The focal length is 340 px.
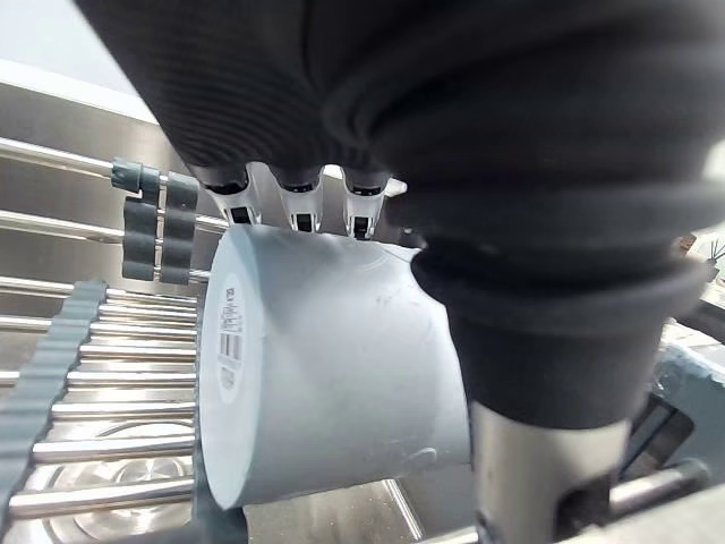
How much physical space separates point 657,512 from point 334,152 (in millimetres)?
111

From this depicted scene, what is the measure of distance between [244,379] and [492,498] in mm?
69

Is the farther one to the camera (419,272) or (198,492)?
(198,492)

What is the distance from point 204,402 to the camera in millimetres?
128

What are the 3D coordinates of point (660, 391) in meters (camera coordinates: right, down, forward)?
(0.123, 0.047, 0.148)

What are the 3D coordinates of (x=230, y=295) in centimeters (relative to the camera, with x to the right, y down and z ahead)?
(-4.8, 0.4, 11.5)

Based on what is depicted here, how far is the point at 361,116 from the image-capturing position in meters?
0.058

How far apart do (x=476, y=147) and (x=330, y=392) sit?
7.2 centimetres

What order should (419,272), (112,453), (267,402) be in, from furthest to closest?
1. (112,453)
2. (267,402)
3. (419,272)

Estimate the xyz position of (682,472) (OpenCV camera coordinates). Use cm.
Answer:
(11.1, 6.8, 12.3)

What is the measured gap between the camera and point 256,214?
155 millimetres

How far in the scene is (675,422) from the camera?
0.465 ft

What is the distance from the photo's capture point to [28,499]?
94mm

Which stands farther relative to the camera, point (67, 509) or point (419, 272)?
point (67, 509)

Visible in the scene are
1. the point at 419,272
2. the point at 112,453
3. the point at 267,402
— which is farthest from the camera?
the point at 112,453

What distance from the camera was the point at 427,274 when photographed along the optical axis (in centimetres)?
6.3

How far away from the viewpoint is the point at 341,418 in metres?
0.091

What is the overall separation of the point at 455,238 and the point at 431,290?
0.011 metres

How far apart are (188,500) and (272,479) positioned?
0.042m

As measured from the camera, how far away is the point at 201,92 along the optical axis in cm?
6.7

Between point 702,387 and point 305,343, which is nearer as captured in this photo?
point 305,343

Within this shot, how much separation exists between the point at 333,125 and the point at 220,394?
0.094 meters

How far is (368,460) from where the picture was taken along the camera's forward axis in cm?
9.2
